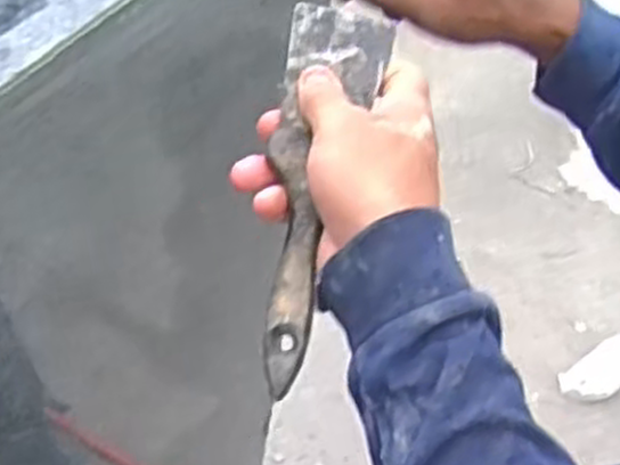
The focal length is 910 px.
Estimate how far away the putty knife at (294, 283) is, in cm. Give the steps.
Edges: (349, 7), (274, 401)
True size parallel to the image plane ≈ 19.2 cm
Apparent size = √((349 − 274)² + (401 − 7)²) = 401 px
Distance = focal length × true size / apparent size = 910 × 19.2 / 401 = 43.6 cm
